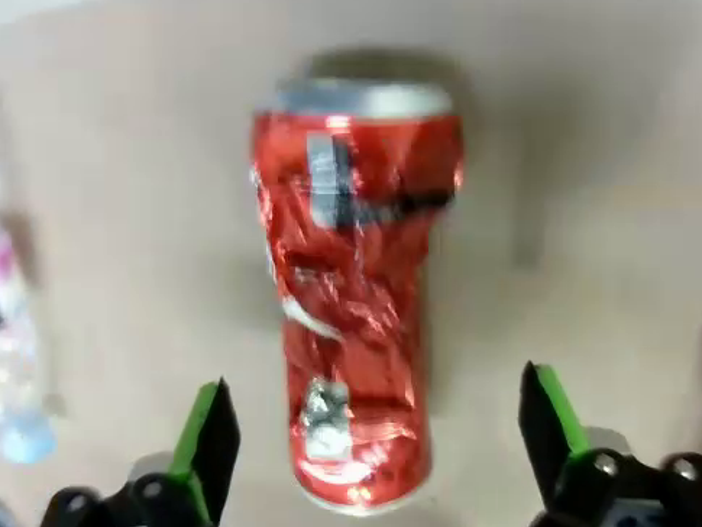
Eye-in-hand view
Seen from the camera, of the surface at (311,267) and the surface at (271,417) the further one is the surface at (271,417).
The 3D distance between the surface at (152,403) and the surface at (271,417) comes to 6.1 centimeters.
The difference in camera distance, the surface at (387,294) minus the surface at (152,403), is -8.6 centimeters.
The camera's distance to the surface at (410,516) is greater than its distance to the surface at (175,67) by 4.1 centimeters.
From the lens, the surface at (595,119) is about 13.7 centimeters away.
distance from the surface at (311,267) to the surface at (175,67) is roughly 9.0 centimeters
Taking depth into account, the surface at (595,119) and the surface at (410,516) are 17.3 centimeters apart.
